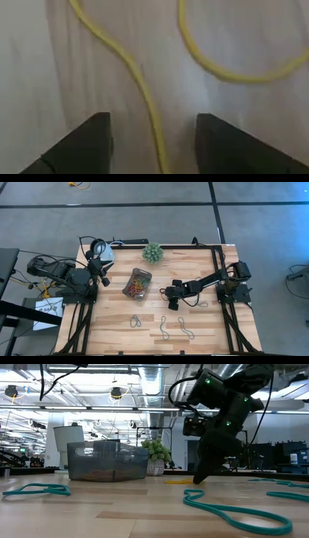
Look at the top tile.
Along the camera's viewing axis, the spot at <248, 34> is 11 cm out.
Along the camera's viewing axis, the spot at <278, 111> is 11 cm out.
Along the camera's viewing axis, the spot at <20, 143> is 10 cm out.
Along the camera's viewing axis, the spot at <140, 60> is 11 cm out.
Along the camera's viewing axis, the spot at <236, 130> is 9 cm out.
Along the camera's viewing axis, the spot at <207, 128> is 10 cm out.
